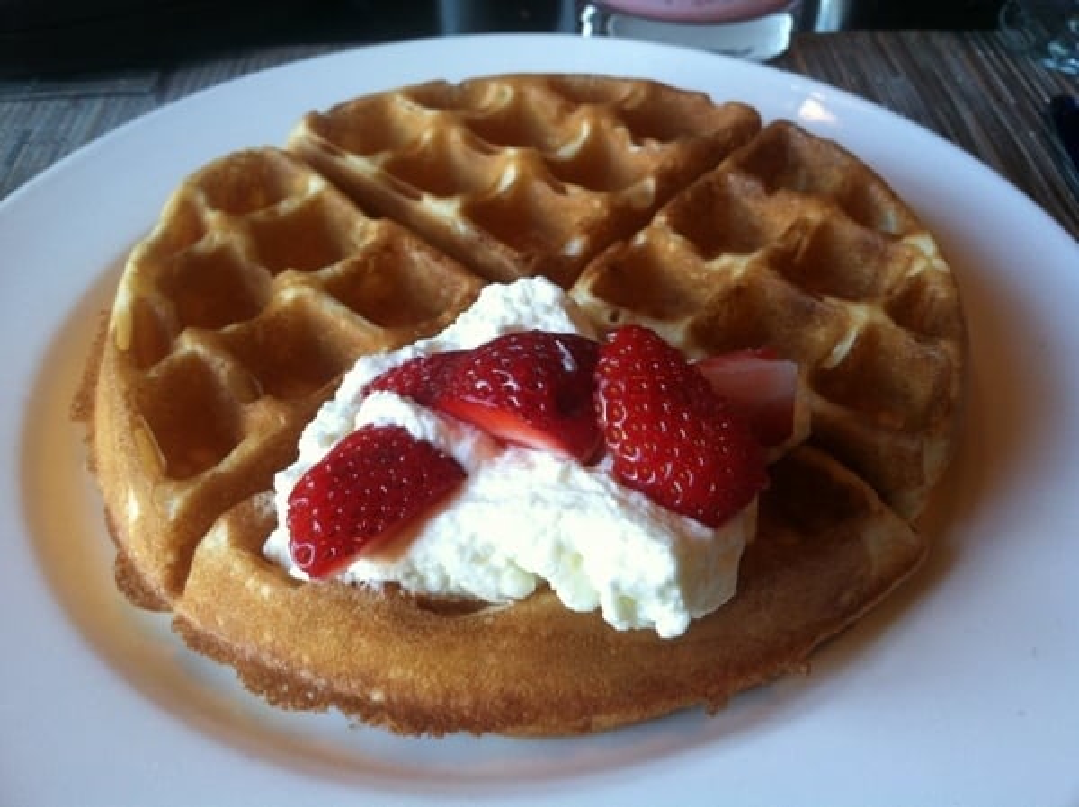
Input: Of the waffle at pixel [410, 270] and the red strawberry at pixel [673, 430], is the latter farther from the camera? True or false?
Output: false
Input: Distance between the waffle at pixel [410, 270] and the red strawberry at pixel [673, 430] please
Output: Taking depth into account, the waffle at pixel [410, 270] and the red strawberry at pixel [673, 430] are 0.118 m apart.
Input: In this picture, how far from the camera is point [241, 689]?
Output: Along the camera's viewing axis, point [241, 689] is 0.347 m out.
Input: Could you estimate how far the dollop of whipped cream is from the camera?
Output: The depth of the dollop of whipped cream is 0.321 m.
Input: How much is the distance from the dollop of whipped cream at pixel [526, 502] to point [81, 678]?
Output: From the dollop of whipped cream at pixel [526, 502] to point [81, 678] it is 0.092 m.
Input: nearer the camera? point [44, 362] or point [986, 658]
Output: Checking point [44, 362] against point [986, 658], the one with less depth is point [986, 658].
Input: Need depth of point [81, 678] from the camera.
Output: The camera is separated from point [81, 678] by 0.338 m.
